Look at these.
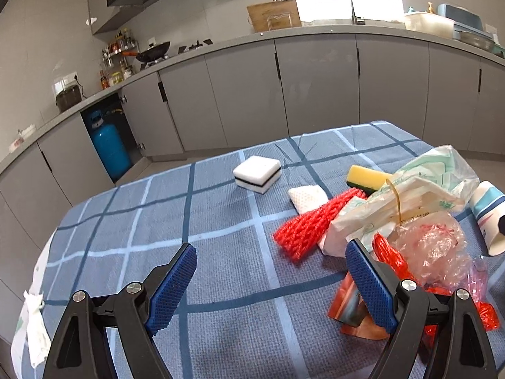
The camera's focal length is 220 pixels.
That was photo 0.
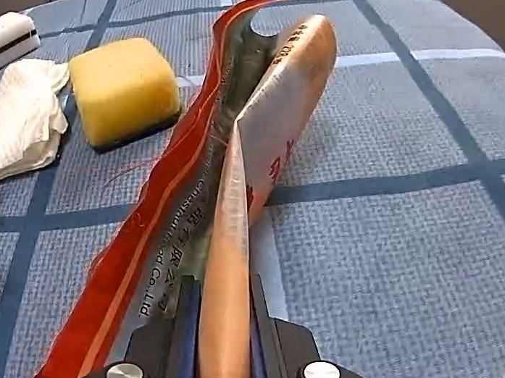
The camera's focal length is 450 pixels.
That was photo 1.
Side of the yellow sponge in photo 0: right.
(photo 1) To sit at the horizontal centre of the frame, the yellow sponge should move right.
